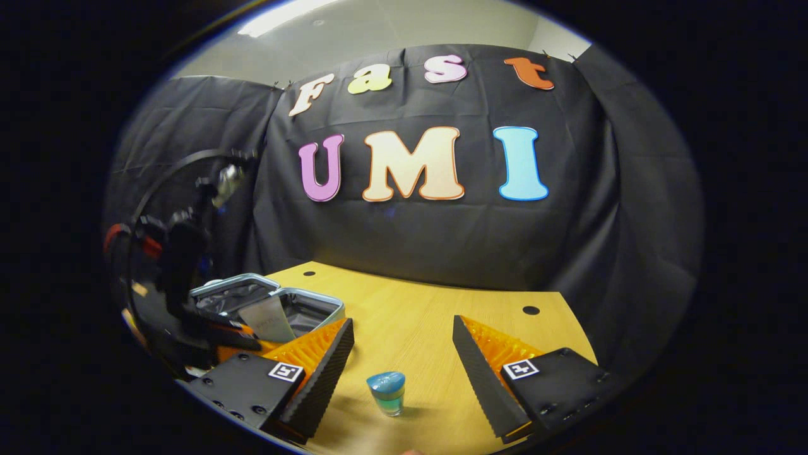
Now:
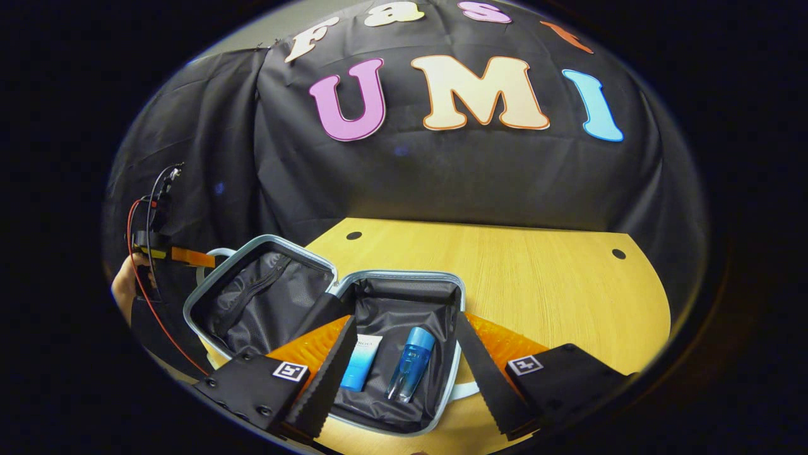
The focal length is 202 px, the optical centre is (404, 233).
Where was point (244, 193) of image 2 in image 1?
[240, 223]
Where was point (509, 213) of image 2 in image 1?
[426, 271]
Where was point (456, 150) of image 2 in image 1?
[384, 218]
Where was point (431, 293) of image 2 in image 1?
[323, 312]
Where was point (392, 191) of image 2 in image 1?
[341, 245]
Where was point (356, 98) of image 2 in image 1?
[324, 167]
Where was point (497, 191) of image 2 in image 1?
[415, 252]
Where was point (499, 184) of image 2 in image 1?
[417, 246]
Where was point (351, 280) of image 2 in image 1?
[284, 291]
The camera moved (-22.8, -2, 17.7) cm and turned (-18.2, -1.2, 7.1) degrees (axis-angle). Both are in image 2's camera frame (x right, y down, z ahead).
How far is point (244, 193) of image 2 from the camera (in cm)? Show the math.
In image 1: (240, 223)
Lens distortion: too large to triangulate
Depth ≈ 69.9 cm
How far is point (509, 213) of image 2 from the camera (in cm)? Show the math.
In image 1: (426, 271)
Lens distortion: too large to triangulate
Depth ≈ 58.3 cm
